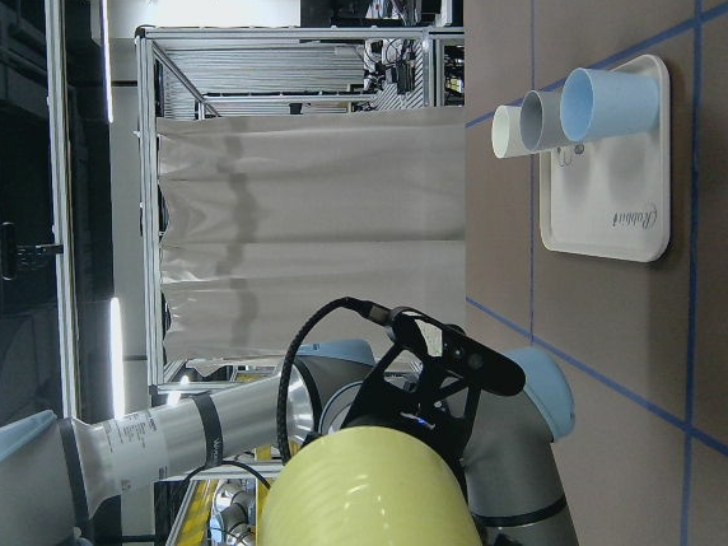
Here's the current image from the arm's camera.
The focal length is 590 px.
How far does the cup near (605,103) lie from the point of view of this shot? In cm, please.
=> about 58.8 cm
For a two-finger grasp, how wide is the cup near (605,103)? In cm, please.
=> about 6.5 cm
